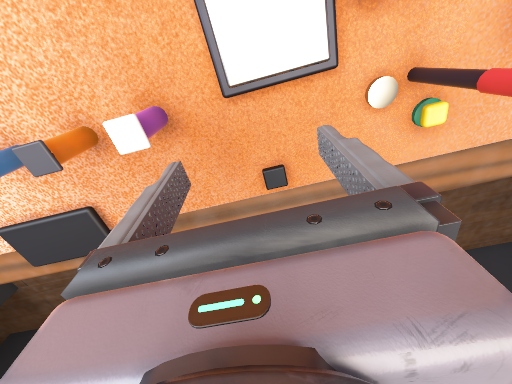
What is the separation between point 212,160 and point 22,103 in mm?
238

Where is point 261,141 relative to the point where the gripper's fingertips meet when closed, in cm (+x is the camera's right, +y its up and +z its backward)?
(1.2, 4.1, -12.3)

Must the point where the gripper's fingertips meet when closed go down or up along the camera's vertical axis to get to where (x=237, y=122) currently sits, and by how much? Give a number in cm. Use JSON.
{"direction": "up", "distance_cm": 6.3}

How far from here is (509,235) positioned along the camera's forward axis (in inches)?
54.98

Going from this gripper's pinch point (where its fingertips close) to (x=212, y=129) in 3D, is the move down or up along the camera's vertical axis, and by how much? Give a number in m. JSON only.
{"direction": "up", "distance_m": 0.055}

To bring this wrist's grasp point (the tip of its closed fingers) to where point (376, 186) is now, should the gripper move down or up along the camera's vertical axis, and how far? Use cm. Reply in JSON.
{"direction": "down", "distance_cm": 2.6}

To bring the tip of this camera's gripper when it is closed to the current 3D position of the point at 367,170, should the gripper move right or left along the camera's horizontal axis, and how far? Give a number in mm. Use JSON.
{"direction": "right", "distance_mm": 57}

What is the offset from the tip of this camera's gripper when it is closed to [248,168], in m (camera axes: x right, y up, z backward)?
(-0.006, 0.006, -0.143)

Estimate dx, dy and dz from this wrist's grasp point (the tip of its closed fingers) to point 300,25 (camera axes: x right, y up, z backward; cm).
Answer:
(5.1, 14.4, -4.8)

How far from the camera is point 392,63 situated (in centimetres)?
26.3

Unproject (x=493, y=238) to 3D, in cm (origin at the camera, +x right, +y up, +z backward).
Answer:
(149.3, -29.2, -140.6)

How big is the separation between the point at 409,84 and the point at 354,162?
0.243 m

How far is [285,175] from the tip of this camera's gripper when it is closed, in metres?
0.146

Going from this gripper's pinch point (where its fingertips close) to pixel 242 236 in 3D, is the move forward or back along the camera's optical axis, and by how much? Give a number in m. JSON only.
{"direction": "back", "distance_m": 0.113}

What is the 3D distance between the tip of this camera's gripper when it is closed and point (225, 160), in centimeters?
14.2

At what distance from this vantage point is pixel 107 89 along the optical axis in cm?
26.9

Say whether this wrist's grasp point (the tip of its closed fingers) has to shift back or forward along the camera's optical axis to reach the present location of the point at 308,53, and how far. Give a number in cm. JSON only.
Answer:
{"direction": "forward", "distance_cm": 6.1}

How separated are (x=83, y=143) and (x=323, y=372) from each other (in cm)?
33.5

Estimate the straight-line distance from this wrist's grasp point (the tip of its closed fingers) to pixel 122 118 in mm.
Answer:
128

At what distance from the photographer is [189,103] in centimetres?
28.0
